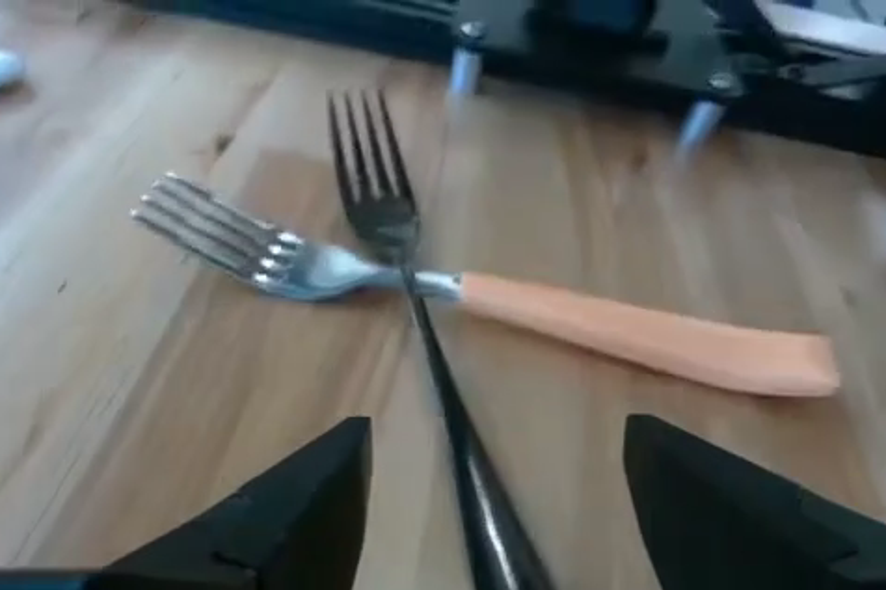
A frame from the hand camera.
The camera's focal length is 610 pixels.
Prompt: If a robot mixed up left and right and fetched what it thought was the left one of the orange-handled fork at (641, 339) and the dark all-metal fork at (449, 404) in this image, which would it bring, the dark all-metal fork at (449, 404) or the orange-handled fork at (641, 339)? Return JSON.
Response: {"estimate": "the orange-handled fork"}

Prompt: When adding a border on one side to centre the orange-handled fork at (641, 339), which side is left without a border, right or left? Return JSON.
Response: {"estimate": "left"}

